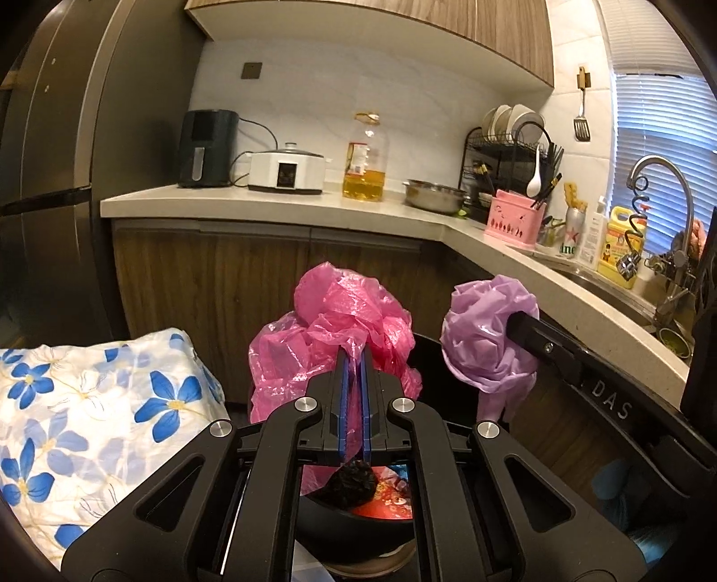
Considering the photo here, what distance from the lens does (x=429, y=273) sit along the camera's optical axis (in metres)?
0.757

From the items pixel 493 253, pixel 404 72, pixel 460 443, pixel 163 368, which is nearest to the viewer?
pixel 460 443

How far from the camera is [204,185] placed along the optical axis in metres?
0.806

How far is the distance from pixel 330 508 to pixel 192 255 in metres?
0.694

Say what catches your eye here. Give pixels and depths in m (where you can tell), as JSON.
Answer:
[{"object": "crumpled pink plastic bag", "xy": [341, 323], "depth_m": 0.126}, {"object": "blue-flowered cloth", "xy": [90, 403]}, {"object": "oil bottle", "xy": [365, 157], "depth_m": 0.909}, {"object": "sink", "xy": [602, 289]}, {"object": "lilac bag", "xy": [489, 336], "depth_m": 0.148}]

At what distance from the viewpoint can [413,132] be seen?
1.101m

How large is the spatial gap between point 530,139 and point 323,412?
3.905 ft

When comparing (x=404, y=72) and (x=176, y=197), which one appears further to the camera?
(x=404, y=72)

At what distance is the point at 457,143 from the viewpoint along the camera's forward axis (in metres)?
1.142

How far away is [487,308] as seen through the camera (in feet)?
0.496

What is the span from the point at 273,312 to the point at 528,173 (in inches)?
42.89

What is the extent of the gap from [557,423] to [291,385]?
408mm

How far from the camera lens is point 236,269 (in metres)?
0.664

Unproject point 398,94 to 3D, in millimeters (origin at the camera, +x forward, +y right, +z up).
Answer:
(1019, 197, 875)

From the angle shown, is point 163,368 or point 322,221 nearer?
point 163,368

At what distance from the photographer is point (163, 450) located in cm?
17.7

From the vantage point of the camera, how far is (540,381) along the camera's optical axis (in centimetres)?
34.7

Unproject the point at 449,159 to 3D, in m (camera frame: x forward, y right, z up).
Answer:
(1.172, 0.455, 0.612)
